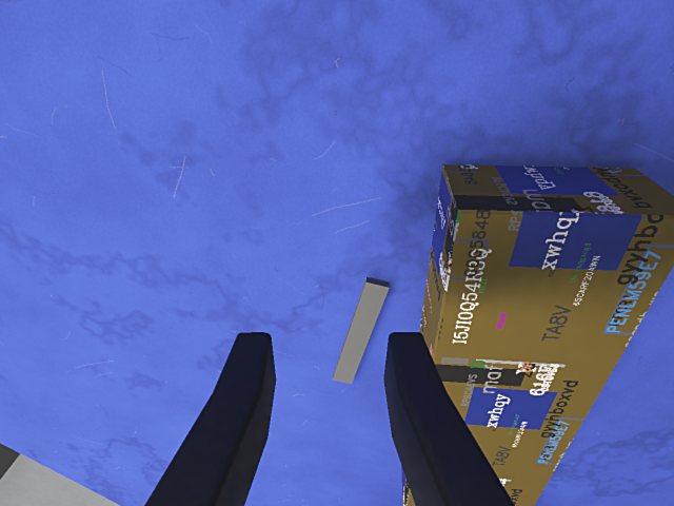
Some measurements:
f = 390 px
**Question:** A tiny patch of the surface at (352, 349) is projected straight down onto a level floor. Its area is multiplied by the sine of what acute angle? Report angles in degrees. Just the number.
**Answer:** 90

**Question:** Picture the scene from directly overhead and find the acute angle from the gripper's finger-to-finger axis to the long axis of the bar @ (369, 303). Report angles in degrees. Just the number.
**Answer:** 78

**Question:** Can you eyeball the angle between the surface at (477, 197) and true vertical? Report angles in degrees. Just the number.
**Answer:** 0

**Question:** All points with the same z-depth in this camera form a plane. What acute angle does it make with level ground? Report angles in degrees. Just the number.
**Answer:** 35

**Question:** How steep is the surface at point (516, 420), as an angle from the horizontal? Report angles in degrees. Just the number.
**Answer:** 0

